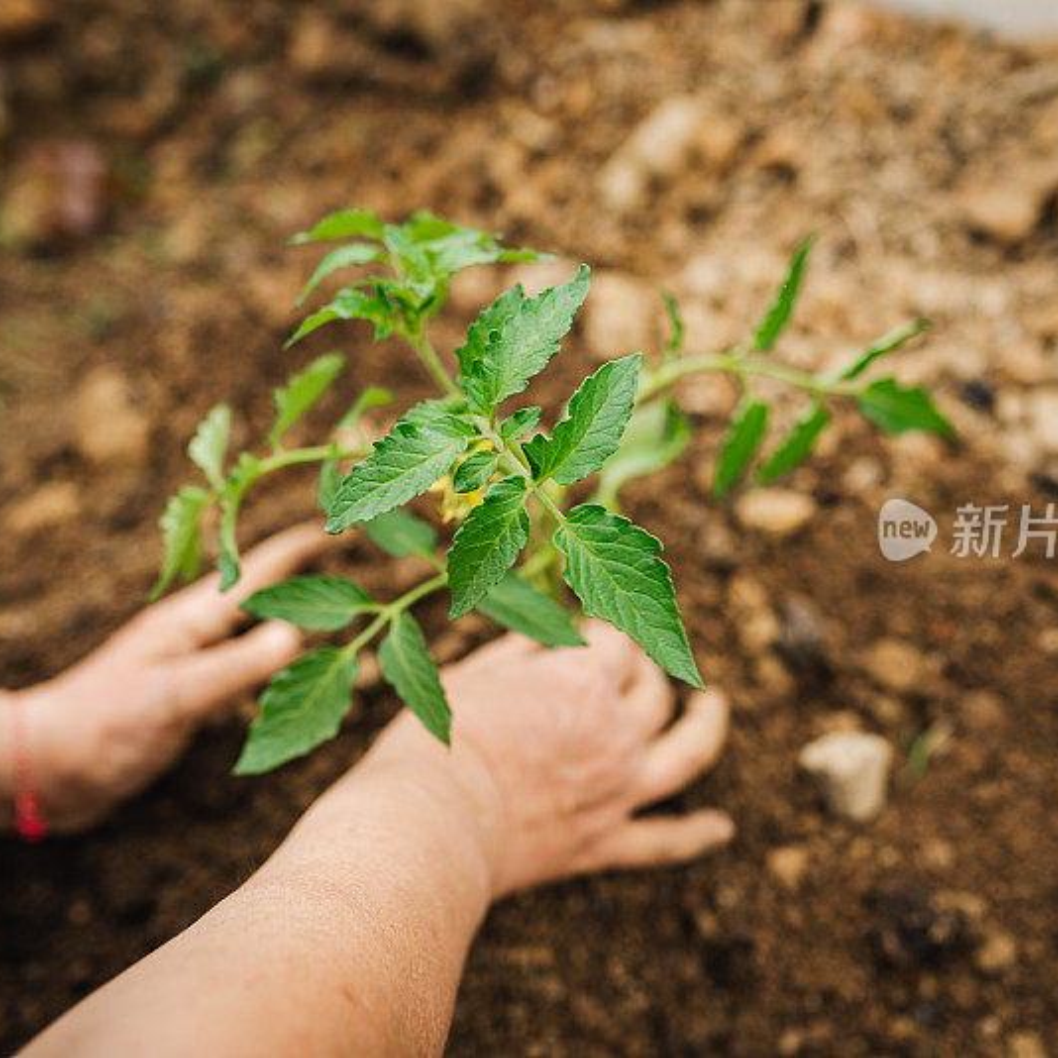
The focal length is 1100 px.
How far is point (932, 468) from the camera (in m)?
0.567
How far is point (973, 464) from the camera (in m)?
0.566
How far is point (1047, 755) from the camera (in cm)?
50.9
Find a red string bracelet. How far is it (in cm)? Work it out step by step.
Location: (24, 781)
Endpoints: (16, 696), (30, 841)
Size in pixels = sqrt((30 - 16)^2 + (841 - 696)^2) = 146 px
Physical size ≈ 6.5 cm
Depth = focal length * physical size / size in pixels = 1100 * 6.5 / 146 = 49.0 cm
